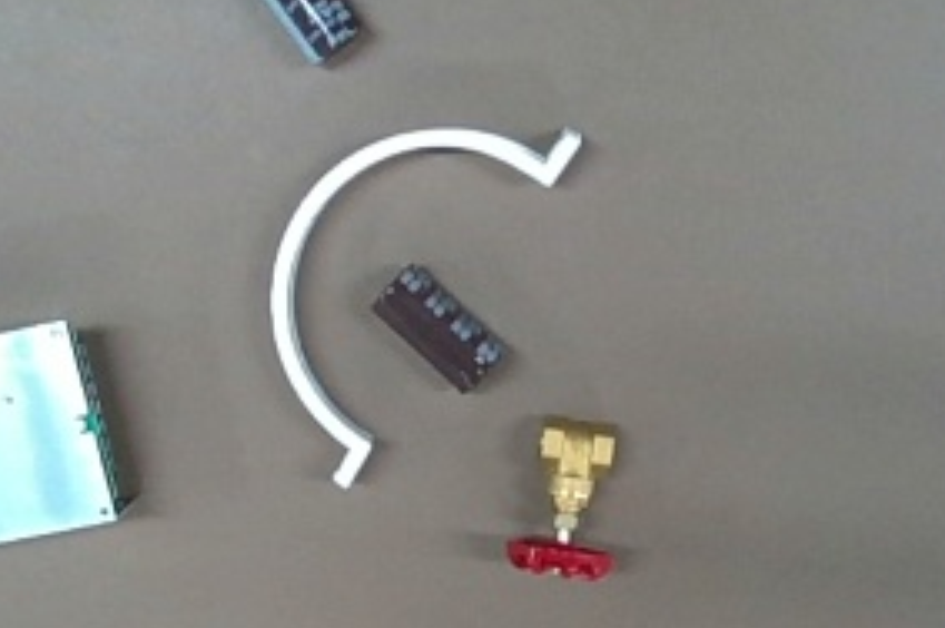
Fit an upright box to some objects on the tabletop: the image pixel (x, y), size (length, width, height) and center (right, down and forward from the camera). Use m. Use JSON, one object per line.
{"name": "white curved plastic hook", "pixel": [542, 168], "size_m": [0.193, 0.092, 0.024], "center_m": [-0.042, -0.025, 0.614]}

